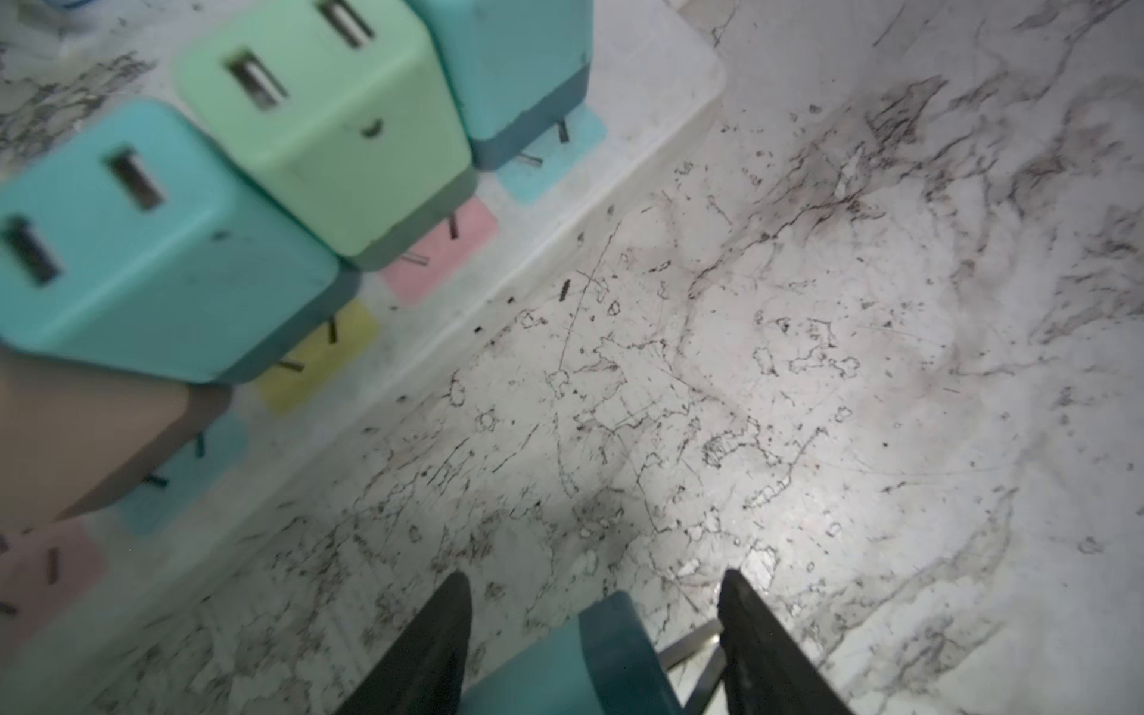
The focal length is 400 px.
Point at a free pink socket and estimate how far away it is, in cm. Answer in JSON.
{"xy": [438, 254], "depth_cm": 10.7}
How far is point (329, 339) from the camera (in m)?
0.103
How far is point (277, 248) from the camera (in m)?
0.075
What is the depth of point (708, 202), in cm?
14.2
